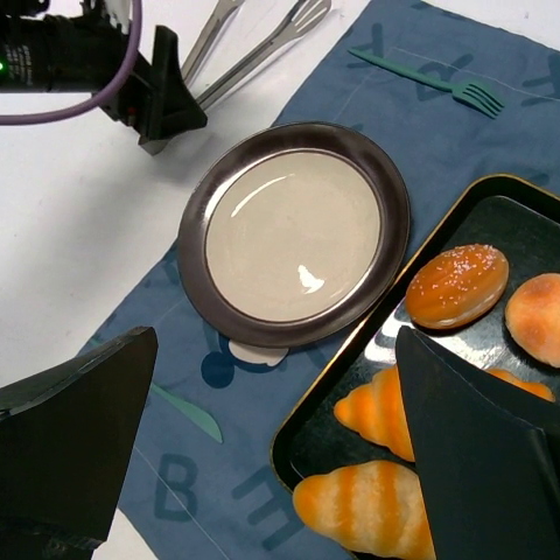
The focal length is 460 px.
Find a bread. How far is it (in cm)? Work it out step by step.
Pixel: (456, 285)
Edges: (412, 320), (503, 254)
Apparent span = √((503 - 412)² + (320 - 254)²) = 112 px
Real span ≈ 8.4 cm
Depth = focal length × real span / apparent span = 460 × 8.4 / 112 = 34.5 cm
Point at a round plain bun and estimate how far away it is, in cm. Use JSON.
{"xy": [557, 319], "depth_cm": 31.6}
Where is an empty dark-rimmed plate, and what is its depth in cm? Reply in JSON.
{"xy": [294, 228], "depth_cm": 43.8}
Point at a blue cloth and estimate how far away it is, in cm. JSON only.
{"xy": [212, 490], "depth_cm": 39.4}
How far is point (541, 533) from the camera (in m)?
0.069
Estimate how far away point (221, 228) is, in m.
0.459
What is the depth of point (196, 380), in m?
0.430
